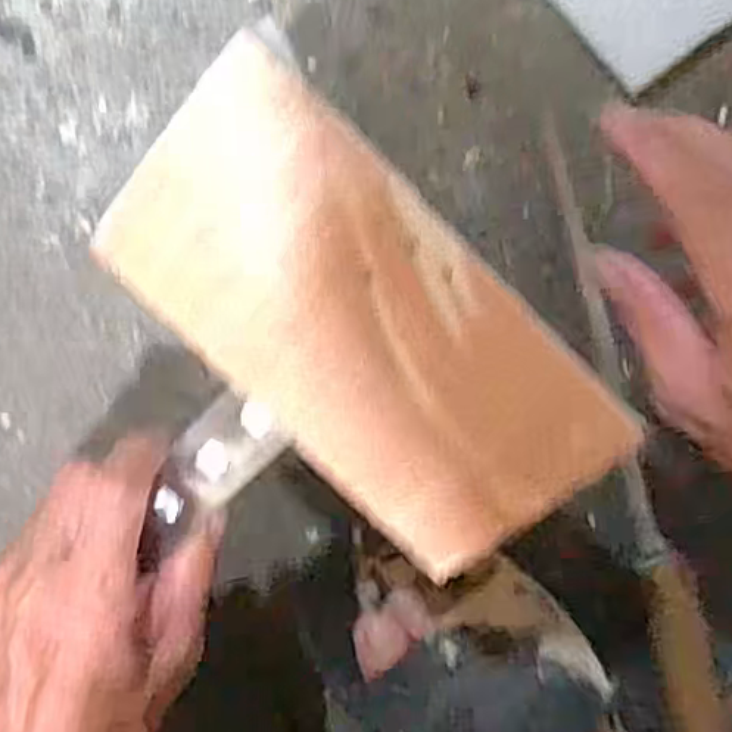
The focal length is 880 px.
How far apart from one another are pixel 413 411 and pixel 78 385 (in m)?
0.23

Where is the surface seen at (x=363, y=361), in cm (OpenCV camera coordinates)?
(-0.1, -0.2, 30.7)

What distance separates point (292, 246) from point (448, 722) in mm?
253

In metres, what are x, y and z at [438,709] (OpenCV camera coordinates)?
(0.034, 0.162, 0.429)

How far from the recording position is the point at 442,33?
18.21 inches

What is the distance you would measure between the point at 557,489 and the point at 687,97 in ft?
0.89

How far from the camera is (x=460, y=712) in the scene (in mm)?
427

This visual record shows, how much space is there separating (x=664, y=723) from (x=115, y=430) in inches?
12.95

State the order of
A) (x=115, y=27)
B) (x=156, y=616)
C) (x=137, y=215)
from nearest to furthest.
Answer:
(x=137, y=215), (x=156, y=616), (x=115, y=27)

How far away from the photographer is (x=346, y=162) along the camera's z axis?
28.7 centimetres

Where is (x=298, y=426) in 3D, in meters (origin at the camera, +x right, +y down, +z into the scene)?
(-0.024, 0.021, 0.319)

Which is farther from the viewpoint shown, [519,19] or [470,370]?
[519,19]

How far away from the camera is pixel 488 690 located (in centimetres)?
42.6

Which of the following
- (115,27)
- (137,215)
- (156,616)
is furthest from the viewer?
(115,27)

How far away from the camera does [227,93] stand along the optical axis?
28.1cm

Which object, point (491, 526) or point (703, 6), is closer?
point (491, 526)

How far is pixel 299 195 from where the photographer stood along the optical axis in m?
0.29

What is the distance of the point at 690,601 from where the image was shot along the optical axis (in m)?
0.48

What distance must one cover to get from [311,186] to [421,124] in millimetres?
195

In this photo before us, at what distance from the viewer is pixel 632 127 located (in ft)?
0.99

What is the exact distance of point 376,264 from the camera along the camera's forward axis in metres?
0.30

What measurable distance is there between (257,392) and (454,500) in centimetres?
8.1

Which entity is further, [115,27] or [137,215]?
[115,27]
